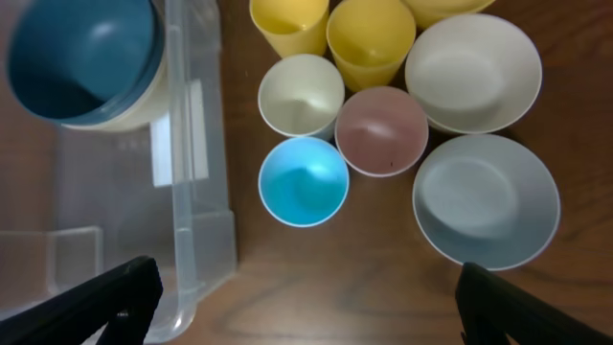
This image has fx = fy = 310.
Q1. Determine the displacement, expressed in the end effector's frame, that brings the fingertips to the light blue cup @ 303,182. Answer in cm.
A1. Left: 0.2 cm, then down: 8.2 cm, then forward: 23.4 cm

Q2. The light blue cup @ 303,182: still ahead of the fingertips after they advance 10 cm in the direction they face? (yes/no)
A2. Yes

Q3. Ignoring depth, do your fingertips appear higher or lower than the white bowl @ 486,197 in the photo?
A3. Lower

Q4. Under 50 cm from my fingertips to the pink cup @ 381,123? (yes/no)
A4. Yes

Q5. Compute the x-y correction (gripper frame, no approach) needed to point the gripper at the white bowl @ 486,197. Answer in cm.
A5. Right: 18.0 cm, then down: 8.1 cm

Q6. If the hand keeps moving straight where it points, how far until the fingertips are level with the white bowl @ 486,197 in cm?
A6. 19.8 cm

